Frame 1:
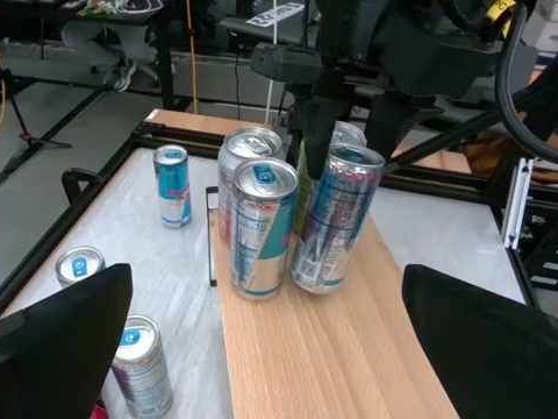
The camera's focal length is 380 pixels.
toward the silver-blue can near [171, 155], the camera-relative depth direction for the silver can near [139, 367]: farther
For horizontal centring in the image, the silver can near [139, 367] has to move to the right.
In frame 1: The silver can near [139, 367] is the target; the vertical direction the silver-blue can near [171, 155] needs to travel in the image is down.
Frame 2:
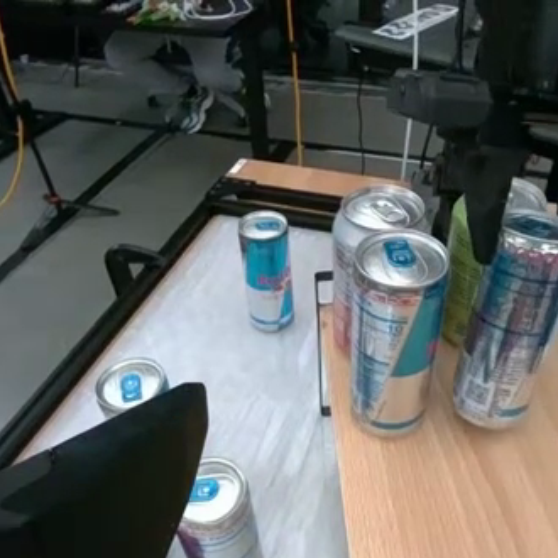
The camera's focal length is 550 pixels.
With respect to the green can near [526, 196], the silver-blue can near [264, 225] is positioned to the left in the frame.
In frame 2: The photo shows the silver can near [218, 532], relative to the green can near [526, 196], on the left.
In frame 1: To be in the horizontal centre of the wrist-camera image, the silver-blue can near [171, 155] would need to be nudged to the right.
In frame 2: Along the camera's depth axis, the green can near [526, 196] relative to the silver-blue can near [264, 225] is closer.
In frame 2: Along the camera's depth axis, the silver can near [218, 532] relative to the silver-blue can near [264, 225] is closer.
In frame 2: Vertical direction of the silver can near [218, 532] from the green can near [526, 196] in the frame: down
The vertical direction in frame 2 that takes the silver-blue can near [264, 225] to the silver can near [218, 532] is down.
